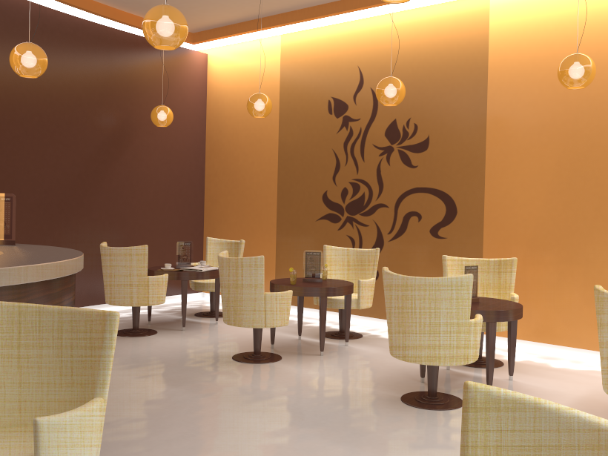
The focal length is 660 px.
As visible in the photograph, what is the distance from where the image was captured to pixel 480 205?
731cm

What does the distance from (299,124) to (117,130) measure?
246 cm

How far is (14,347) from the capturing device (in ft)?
9.70

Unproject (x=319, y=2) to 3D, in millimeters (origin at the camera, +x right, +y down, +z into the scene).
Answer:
(198, -2792, 8092)

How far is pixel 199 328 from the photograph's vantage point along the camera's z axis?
25.5 feet

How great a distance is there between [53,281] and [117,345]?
293 cm

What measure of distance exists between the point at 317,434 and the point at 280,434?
238mm

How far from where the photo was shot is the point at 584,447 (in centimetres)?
154

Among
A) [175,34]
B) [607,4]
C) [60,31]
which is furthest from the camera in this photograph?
[60,31]

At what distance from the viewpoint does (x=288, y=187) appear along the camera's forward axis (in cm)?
913

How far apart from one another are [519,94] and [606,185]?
1336mm

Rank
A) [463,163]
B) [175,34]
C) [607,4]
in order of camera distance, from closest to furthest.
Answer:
[175,34], [607,4], [463,163]

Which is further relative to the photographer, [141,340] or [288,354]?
[141,340]

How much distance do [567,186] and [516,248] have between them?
841 mm

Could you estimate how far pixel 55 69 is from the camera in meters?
8.06

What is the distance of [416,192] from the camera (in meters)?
7.83

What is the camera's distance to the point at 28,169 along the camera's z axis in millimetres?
7782

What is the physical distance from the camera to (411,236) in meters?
7.88

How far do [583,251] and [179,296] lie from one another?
19.3ft

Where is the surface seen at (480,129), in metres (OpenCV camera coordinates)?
(1.97, -1.10, 7.30)

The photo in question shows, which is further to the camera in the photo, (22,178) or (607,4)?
(22,178)

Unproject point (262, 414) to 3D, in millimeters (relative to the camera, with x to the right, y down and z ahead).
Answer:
(-294, 1308, 4655)

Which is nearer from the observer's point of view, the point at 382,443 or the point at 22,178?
the point at 382,443
